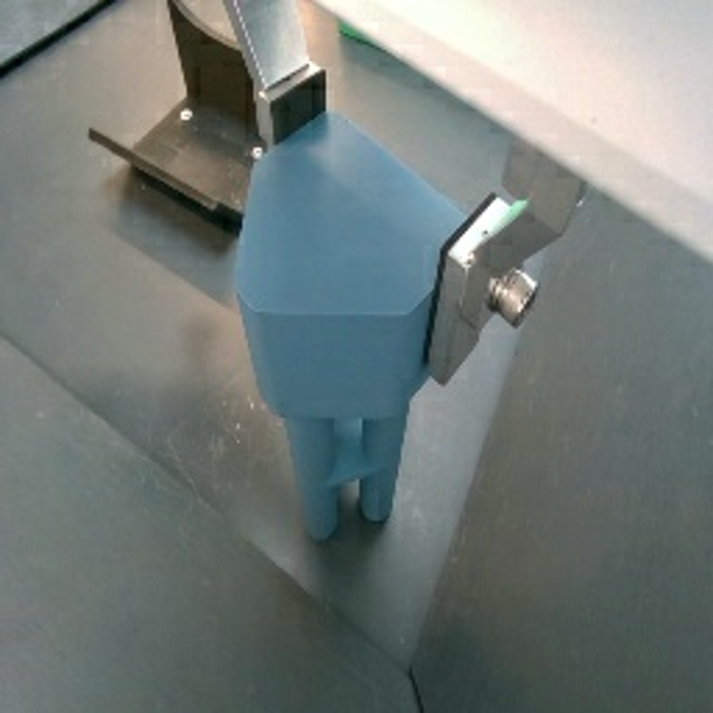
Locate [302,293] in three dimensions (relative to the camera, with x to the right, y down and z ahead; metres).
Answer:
(-0.012, -0.012, 0.109)

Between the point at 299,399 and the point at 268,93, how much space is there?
6.9 cm

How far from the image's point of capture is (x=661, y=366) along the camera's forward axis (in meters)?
0.199

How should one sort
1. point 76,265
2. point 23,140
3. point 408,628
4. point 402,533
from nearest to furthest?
point 408,628 < point 402,533 < point 76,265 < point 23,140

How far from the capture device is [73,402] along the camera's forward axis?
248mm

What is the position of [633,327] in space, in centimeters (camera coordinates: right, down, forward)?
(14.8, -1.1, 22.3)

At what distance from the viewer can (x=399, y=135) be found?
0.387 metres

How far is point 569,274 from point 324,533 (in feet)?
0.666

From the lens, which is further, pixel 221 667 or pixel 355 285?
pixel 221 667

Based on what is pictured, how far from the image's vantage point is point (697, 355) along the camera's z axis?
0.621ft

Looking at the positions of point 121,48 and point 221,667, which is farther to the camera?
point 121,48

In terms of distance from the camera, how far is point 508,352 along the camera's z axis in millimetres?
289

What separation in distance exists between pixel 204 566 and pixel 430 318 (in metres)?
0.142

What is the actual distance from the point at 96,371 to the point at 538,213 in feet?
0.900

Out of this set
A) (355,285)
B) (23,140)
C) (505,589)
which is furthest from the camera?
(23,140)

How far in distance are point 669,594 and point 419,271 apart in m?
0.125

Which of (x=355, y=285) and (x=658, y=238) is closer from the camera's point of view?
(x=355, y=285)

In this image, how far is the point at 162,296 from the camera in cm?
30.2

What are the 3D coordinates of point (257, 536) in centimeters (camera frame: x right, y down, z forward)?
(-4.9, 7.3, 23.4)

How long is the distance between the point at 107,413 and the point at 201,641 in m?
0.143

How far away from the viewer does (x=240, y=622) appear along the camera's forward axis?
7.14 inches

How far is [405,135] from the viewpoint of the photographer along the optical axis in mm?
387

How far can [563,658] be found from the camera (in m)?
0.157
